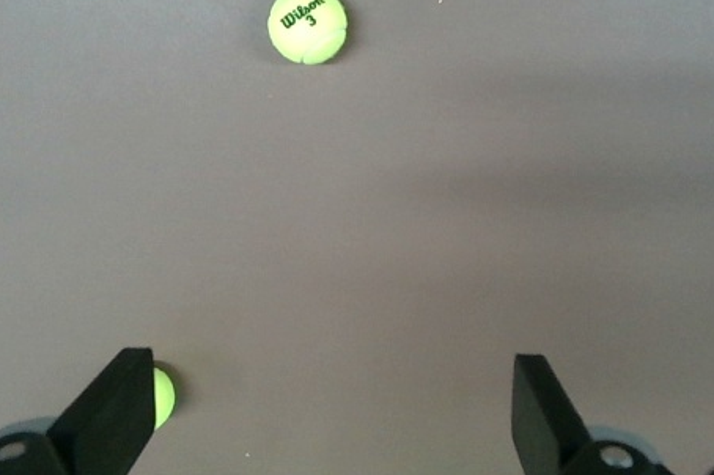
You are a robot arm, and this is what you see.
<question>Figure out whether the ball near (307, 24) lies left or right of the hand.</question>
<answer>Horizontally, the ball near (307, 24) is offset from the gripper to the left.</answer>
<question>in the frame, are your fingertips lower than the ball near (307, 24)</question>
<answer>Yes.</answer>
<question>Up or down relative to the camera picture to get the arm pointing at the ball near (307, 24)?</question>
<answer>For pointing at the ball near (307, 24), the required shift in the wrist image is up.</answer>
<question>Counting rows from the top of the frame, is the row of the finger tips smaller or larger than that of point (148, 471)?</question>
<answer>The row number is smaller for the finger tips.</answer>
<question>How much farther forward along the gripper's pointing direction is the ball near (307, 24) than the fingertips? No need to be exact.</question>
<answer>Projected onto the approach axis, the distance from the fingertips to the ball near (307, 24) comes to 36 cm.</answer>
